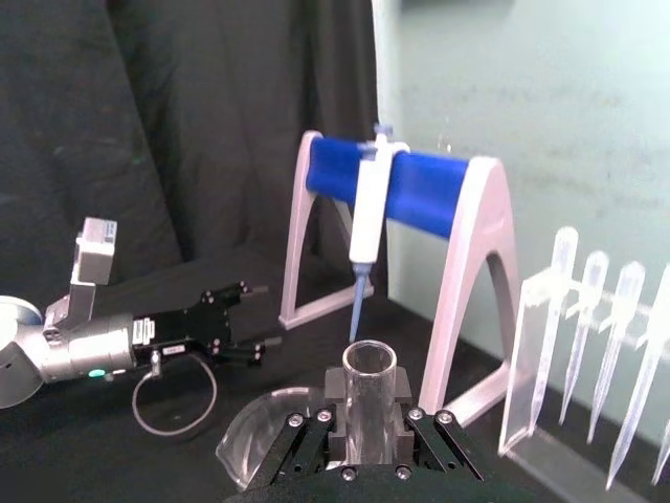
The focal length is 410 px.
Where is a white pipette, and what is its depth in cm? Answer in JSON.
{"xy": [631, 278], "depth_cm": 26.5}
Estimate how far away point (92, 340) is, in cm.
39.5
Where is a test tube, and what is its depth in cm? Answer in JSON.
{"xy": [369, 361], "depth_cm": 14.5}
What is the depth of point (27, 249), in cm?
69.7
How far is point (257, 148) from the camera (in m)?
0.85
